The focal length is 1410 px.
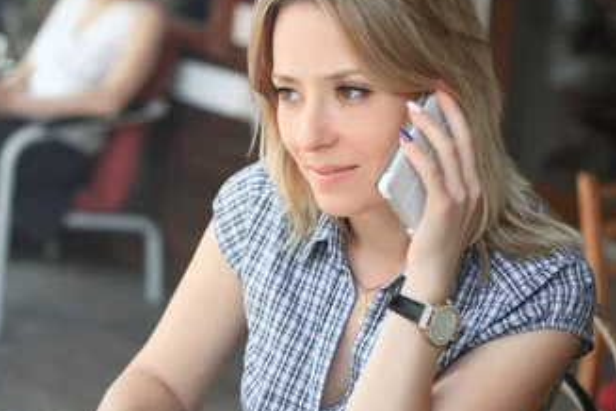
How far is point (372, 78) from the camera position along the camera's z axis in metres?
1.27

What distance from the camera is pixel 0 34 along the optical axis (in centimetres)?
417

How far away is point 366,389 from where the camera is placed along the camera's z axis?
1224mm

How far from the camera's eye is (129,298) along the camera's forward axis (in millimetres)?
3937

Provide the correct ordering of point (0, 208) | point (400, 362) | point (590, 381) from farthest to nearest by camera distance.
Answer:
point (0, 208) > point (590, 381) > point (400, 362)

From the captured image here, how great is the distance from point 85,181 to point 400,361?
2.63 metres

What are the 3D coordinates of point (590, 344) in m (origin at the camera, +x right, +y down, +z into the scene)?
(0.26, 0.13, 1.34)

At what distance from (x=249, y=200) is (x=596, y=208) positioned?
2.96ft

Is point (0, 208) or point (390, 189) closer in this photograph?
point (390, 189)

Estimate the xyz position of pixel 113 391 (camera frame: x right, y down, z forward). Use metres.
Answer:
(-0.20, 0.19, 1.44)

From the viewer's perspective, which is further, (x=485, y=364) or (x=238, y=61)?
(x=238, y=61)

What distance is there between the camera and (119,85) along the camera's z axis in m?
3.70

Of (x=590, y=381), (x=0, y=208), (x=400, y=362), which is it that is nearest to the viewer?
(x=400, y=362)

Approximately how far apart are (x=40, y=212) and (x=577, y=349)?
2.53 meters

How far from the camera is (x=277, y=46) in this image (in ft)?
4.37

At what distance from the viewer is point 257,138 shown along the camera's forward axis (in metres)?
1.53

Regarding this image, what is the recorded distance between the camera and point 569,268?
1331mm

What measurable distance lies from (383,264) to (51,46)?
2.63 m

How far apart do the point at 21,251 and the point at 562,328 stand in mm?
3133

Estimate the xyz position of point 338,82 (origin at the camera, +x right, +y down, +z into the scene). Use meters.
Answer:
(0.03, -0.11, 1.28)

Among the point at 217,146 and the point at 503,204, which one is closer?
the point at 503,204

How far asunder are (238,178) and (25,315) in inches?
90.7

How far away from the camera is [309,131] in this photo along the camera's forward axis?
128cm
